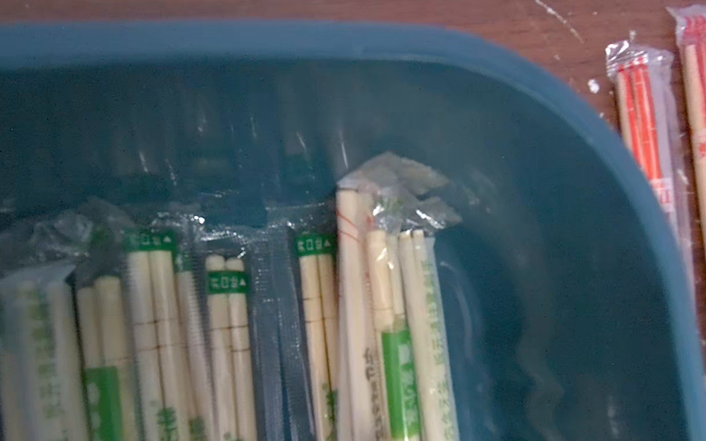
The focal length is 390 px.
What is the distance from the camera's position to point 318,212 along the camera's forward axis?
11.2 centimetres

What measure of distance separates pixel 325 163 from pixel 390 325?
0.041 meters

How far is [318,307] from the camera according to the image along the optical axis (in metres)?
0.103

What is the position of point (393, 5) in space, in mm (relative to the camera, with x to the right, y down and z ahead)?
(14, -64, 140)

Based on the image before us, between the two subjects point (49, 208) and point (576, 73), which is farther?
point (576, 73)

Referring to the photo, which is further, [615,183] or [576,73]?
[576,73]

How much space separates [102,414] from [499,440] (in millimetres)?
107

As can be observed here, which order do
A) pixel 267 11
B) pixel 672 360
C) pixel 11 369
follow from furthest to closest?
1. pixel 267 11
2. pixel 11 369
3. pixel 672 360

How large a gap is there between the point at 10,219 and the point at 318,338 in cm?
7.6

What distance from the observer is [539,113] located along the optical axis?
6.9cm

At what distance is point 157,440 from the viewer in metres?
0.091

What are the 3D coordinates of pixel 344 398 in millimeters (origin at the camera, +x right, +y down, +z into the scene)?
(-2, 42, 94)

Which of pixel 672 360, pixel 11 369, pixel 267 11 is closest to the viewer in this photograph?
pixel 672 360

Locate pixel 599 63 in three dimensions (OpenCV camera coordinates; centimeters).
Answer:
(9.2, -5.3, 15.1)

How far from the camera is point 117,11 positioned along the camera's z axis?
0.406 ft

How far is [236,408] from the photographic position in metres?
0.097

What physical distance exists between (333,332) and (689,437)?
0.248 feet

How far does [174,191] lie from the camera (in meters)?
0.101

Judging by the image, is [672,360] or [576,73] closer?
[672,360]

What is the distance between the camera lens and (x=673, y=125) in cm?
14.8

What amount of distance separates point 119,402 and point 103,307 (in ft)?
0.071

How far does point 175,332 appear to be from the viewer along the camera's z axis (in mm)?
97

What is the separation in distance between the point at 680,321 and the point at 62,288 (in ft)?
0.421
